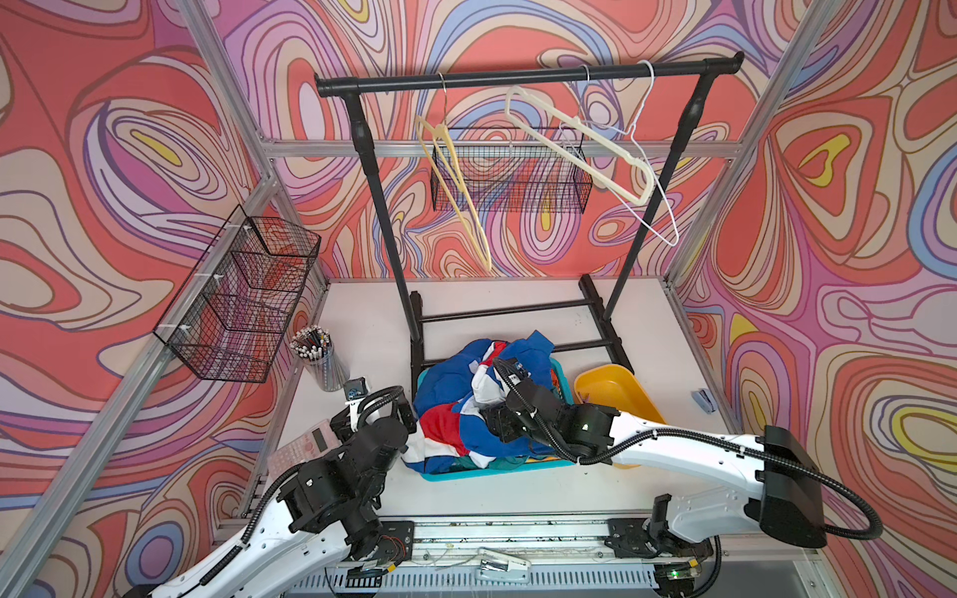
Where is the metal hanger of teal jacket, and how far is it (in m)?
(590, 171), 0.646 m
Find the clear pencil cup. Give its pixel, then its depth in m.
(313, 346), 0.835 m
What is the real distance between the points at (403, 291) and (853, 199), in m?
0.885
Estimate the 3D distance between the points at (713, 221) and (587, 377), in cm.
59.4
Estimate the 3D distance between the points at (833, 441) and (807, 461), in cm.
37.0
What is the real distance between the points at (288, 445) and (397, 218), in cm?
67.4
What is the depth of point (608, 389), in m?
0.973
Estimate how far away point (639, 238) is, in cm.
85.1
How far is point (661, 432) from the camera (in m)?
0.501
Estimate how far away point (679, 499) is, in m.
0.643
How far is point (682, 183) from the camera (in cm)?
100.1
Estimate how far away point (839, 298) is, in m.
0.676
